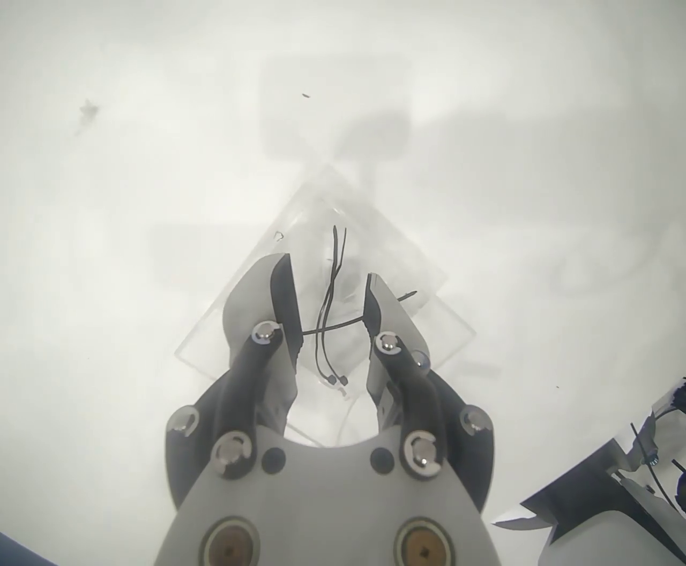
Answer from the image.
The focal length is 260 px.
Please give distance of the point at (412, 319) from the point at (428, 251). Use meters.
~0.041m.
is the point at (371, 312) nearer to camera compared to the point at (429, 340)
Answer yes or no.
Yes.
Need the closer of the point at (534, 115) and the point at (128, 483) to the camera.
The point at (534, 115).
